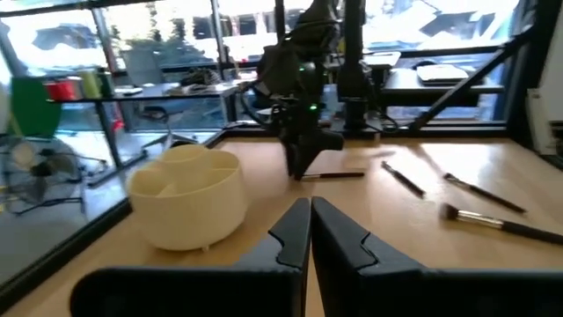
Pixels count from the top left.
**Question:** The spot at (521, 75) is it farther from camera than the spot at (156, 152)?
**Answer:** No.

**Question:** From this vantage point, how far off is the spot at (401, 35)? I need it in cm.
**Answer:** 277.5 centimetres.

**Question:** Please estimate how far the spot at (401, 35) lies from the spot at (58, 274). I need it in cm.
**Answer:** 313.2 centimetres.

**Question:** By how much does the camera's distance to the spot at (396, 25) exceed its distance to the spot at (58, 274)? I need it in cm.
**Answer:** 240.1 centimetres.

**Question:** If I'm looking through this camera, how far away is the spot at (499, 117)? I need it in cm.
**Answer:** 69.2 centimetres.

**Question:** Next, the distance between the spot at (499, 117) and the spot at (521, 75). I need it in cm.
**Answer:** 11.7 centimetres.

